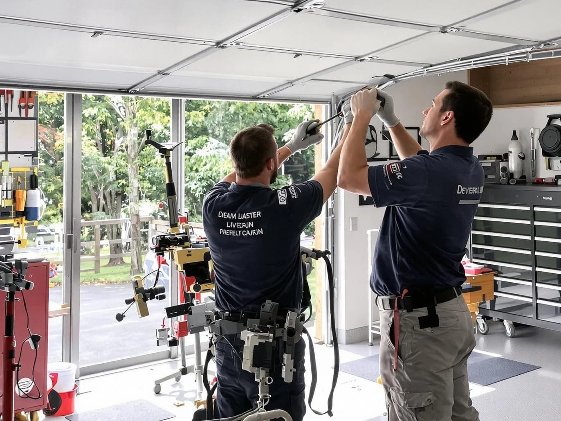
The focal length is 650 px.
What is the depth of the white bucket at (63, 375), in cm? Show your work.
Opposite edges: (62, 361), (62, 392)
Actual size ≈ 20.3 cm
Apparent size = 392 - 361 = 31 px
Depth = focal length · actual size / apparent size = 650 · 20.3 / 31 = 425.6 cm
